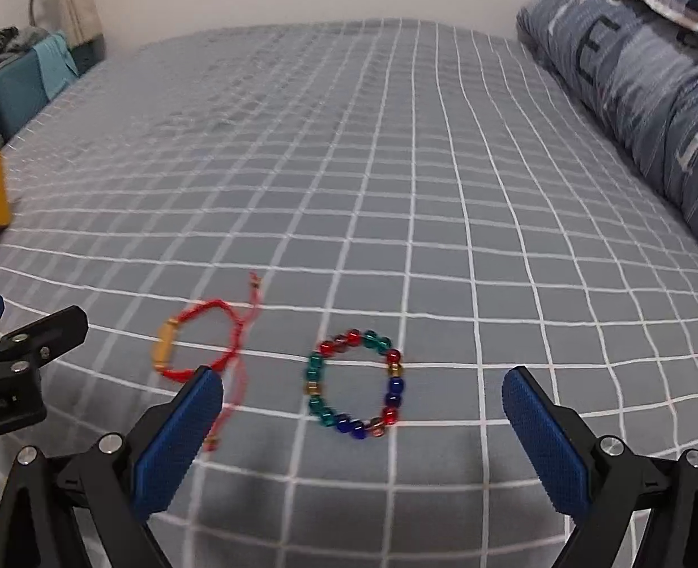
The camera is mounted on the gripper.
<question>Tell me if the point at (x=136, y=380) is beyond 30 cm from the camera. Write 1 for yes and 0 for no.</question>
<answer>0</answer>
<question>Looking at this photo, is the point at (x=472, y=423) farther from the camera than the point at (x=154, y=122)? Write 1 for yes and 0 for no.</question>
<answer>0</answer>
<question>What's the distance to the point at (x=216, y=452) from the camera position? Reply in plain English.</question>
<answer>The camera is 16.4 cm from the point at (x=216, y=452).</answer>
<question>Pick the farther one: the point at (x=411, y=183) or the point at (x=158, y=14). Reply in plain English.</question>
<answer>The point at (x=158, y=14) is further.</answer>
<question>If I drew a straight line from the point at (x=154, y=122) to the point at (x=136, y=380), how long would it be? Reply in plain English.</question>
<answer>About 50.7 cm.</answer>
